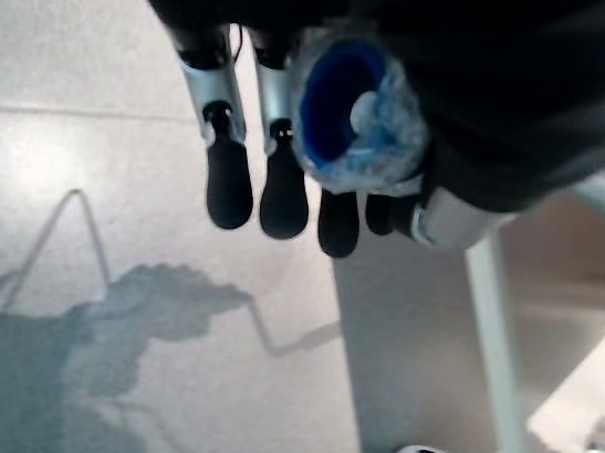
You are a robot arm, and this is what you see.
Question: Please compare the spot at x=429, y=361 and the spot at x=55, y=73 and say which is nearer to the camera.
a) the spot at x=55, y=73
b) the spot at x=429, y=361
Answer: a) the spot at x=55, y=73

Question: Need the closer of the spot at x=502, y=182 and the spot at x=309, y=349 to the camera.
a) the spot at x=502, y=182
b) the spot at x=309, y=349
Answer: a) the spot at x=502, y=182

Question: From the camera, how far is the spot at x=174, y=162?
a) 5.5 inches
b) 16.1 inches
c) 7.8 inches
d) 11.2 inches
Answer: b) 16.1 inches

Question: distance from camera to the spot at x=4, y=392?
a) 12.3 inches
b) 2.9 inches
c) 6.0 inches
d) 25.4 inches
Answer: a) 12.3 inches

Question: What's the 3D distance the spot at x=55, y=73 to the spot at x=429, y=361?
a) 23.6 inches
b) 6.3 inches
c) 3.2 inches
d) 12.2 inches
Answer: a) 23.6 inches

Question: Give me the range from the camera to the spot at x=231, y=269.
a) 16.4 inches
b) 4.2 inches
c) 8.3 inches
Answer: a) 16.4 inches

